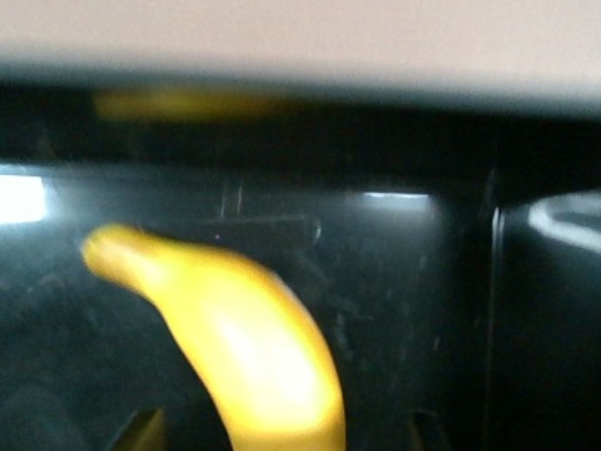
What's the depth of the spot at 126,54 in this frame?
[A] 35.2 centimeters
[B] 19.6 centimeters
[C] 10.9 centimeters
[B] 19.6 centimeters
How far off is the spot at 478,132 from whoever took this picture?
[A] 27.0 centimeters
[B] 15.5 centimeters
[B] 15.5 centimeters
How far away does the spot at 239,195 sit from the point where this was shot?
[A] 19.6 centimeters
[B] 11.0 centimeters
[A] 19.6 centimeters
